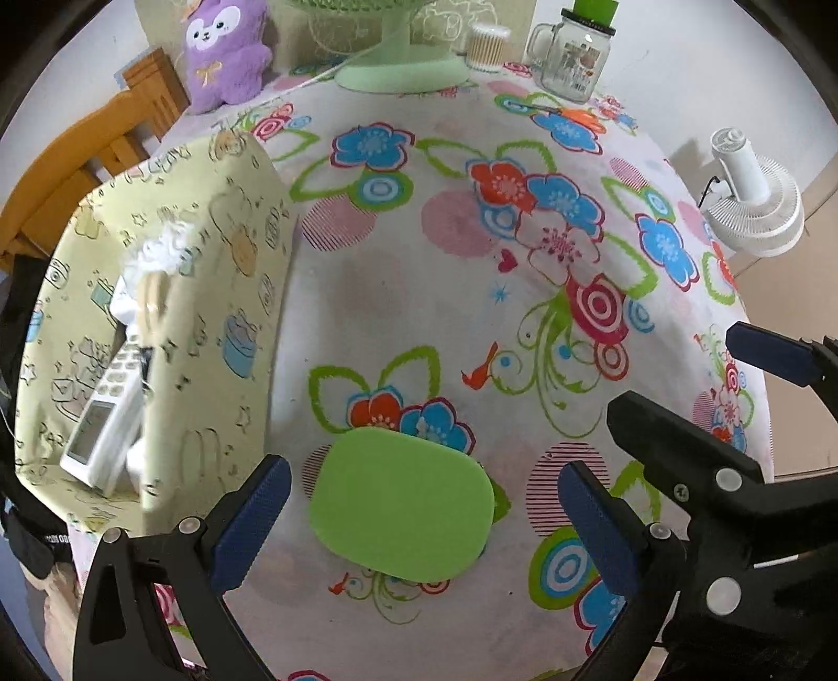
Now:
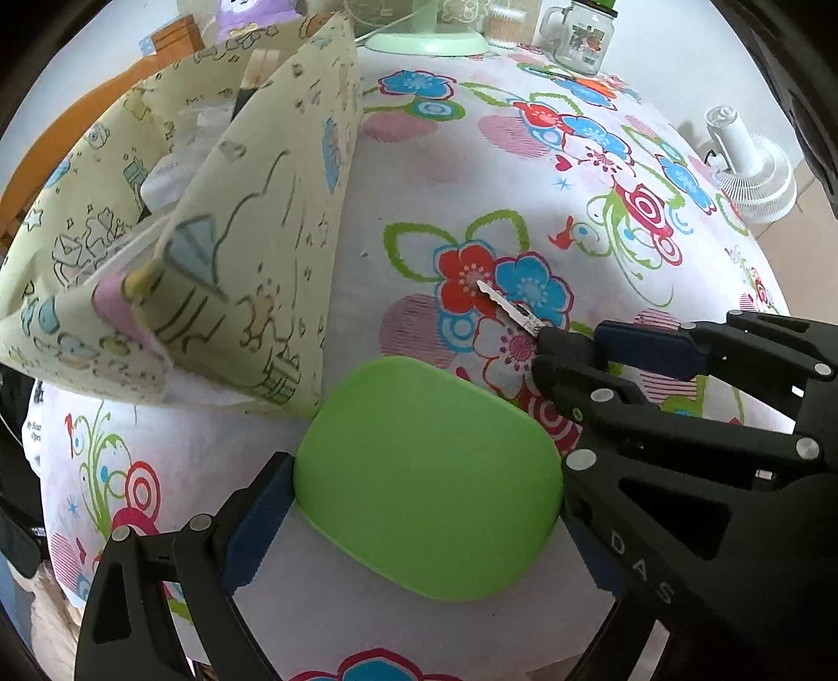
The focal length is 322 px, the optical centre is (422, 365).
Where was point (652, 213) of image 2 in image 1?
[606, 312]
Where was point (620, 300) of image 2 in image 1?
[525, 442]
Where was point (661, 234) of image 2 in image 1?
[609, 341]
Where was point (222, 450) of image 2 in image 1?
hidden
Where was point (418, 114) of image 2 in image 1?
[361, 200]
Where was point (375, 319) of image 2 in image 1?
[299, 464]
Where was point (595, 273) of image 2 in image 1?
[505, 413]
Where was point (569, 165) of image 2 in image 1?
[514, 263]
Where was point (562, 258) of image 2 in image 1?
[472, 400]
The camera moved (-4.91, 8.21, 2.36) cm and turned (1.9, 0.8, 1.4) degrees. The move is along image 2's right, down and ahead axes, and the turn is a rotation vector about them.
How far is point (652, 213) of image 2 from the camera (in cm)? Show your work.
In image 1: (606, 312)
Lens distortion: too large to triangulate
Estimated depth ≈ 17.8 cm
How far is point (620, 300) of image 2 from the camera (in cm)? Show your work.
In image 1: (525, 442)
Lens distortion: too large to triangulate
Estimated depth ≈ 14.9 cm
